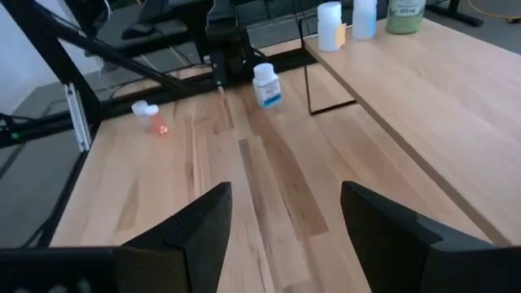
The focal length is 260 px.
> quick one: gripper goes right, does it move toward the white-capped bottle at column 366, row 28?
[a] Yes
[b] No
a
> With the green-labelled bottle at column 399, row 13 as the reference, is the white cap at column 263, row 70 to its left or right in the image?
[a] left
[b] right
a
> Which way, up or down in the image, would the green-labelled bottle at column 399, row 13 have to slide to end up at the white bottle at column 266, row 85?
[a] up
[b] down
b
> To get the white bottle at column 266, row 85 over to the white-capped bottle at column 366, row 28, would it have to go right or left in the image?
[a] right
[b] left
a
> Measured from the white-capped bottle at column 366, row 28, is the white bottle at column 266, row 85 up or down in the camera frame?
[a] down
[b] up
a
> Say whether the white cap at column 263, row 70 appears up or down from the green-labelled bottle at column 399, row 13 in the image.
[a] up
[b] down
b
